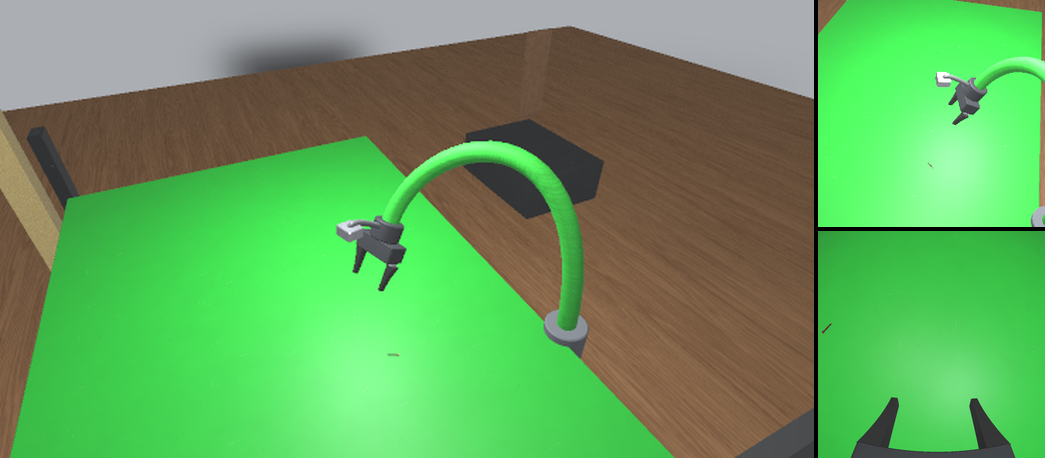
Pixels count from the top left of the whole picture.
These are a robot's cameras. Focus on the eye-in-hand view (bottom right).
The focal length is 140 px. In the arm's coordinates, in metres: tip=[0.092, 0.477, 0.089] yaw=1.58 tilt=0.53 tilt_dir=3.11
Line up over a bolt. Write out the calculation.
Bolt: pixel (825, 329)
Where the gripper would land: (933, 397)
Error right in the picture ≈ -0.181 m
Error up in the picture ≈ 0.095 m
Picture right, in the arm's axes = (cos(yaw), sin(yaw)) = (cos(1.58), sin(1.58)) = (-0.009, 1.000)
Picture up, in the arm's axes = (-sin(yaw), cos(yaw)) = (-1.000, -0.009)
Move = error right × picture right + error up × picture up = -0.181 × (-0.009, 1.000) + 0.095 × (-1.000, -0.009) = (-0.093, -0.182) m
Goal = tip + move = (0.092, 0.477) + (-0.093, -0.182) = (-0.001, 0.295) m
Distance to move = √((-0.093)² + (-0.182)²) = 0.204 m
Already lined up (within 0.02 m)? 0.204 ≥ 0.02, so no
